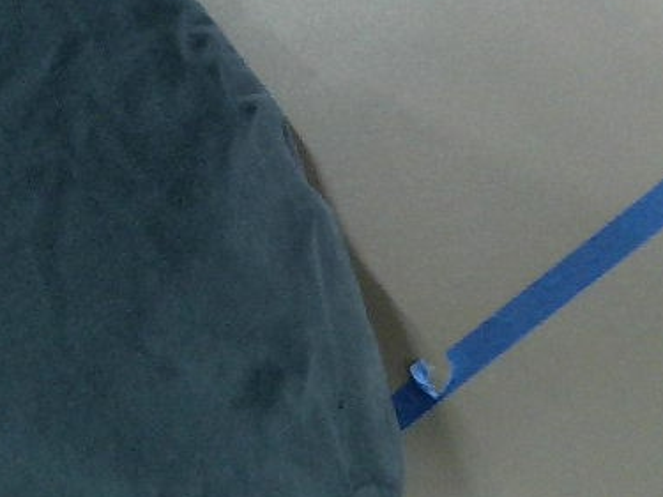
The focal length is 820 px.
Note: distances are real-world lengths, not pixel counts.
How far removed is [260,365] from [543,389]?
82 mm

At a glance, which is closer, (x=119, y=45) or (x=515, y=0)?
(x=515, y=0)

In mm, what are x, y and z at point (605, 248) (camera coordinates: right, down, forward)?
(75, 0, 226)

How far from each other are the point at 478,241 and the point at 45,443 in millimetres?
149

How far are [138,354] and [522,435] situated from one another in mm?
117

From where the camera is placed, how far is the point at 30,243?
10.33 inches

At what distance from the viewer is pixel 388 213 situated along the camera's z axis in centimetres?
23.9

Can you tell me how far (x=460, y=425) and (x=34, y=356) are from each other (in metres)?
0.135

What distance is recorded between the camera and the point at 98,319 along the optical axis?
10.13 inches

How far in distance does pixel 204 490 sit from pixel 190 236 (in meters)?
0.077

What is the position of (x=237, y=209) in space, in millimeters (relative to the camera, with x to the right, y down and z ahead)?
(-28, -12, 245)

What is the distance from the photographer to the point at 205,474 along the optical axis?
25.0cm

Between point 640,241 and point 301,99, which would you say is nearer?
point 640,241

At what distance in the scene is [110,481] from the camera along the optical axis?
256 millimetres

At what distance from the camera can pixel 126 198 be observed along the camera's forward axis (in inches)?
10.02

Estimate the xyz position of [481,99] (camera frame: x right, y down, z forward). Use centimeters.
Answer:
(4.3, -4.3, 23.3)

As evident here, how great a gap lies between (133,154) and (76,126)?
2.2cm

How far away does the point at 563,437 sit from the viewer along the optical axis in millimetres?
228

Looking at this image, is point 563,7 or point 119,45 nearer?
point 563,7

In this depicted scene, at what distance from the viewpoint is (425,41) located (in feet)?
0.779

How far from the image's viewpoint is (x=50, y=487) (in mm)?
260
